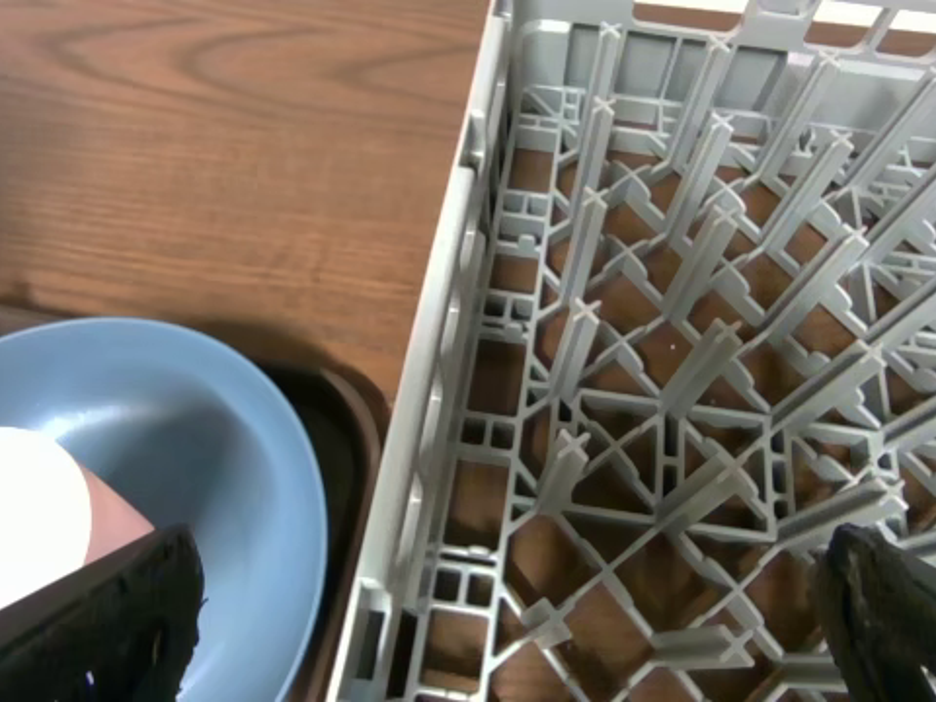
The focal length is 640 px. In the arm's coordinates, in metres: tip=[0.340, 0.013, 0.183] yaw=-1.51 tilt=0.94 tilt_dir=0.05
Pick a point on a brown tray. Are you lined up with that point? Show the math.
Brown tray: at (332, 406)
Where the gripper would land if lowered straight down: (490, 656)
Error right in the image ≈ -0.077 m
Error up in the image ≈ 0.106 m
Image right, in the arm's axes = (cos(yaw), sin(yaw)) = (cos(-1.51), sin(-1.51)) = (0.061, -0.998)
Image up, in the arm's axes = (-sin(yaw), cos(yaw)) = (0.998, 0.061)
Move = error right · image right + error up · image up = -0.077 · (0.061, -0.998) + 0.106 · (0.998, 0.061) = (0.101, 0.083) m
Target = tip + move = (0.340, 0.013) + (0.101, 0.083) = (0.441, 0.096) m
Length of the move = √(0.101² + 0.083²) = 0.131 m
Lined up (within 0.02 m)? 0.131 ≥ 0.02, so no
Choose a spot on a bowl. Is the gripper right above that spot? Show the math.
Bowl: at (170, 418)
Where the gripper would land if lowered straight down: (490, 656)
Error right in the image ≈ -0.150 m
Error up in the image ≈ 0.097 m
Image right, in the arm's axes = (cos(yaw), sin(yaw)) = (cos(-1.51), sin(-1.51)) = (0.061, -0.998)
Image up, in the arm's axes = (-sin(yaw), cos(yaw)) = (0.998, 0.061)
Move = error right · image right + error up · image up = -0.150 · (0.061, -0.998) + 0.097 · (0.998, 0.061) = (0.088, 0.156) m
Target = tip + move = (0.340, 0.013) + (0.088, 0.156) = (0.428, 0.169) m
Length of the move = √(0.088² + 0.156²) = 0.179 m
Lined up (within 0.02 m)? 0.179 ≥ 0.02, so no
